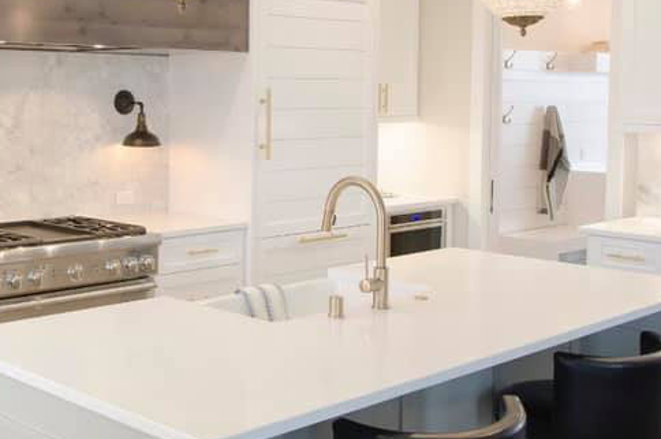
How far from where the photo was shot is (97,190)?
4.36 m

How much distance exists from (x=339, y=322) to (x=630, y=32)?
2728 mm

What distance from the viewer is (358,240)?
4908mm

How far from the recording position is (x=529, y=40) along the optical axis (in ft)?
17.1

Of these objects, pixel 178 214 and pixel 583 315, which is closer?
pixel 583 315

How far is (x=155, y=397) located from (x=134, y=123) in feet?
9.38

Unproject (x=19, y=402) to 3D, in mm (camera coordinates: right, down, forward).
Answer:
(-654, 386, 2027)

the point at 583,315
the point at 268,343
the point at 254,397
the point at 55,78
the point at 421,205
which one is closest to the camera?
the point at 254,397

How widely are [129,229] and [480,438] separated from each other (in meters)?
2.30

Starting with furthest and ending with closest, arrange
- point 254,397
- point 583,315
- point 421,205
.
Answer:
1. point 421,205
2. point 583,315
3. point 254,397

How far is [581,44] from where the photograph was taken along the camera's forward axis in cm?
503

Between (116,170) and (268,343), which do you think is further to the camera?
(116,170)

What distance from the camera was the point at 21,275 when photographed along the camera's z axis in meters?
3.49

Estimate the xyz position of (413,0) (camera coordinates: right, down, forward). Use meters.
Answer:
(0.46, -1.22, 5.46)

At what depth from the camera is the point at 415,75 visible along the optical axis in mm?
5500

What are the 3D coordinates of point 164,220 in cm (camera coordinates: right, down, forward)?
(-75, 1, 435)

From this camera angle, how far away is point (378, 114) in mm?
5138

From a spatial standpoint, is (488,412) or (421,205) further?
(421,205)

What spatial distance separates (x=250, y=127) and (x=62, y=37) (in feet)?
3.33

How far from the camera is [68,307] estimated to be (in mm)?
3689

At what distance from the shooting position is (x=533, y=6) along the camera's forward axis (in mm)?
2954

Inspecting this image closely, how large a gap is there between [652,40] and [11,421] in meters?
3.47

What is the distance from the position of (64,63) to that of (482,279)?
2.15 metres
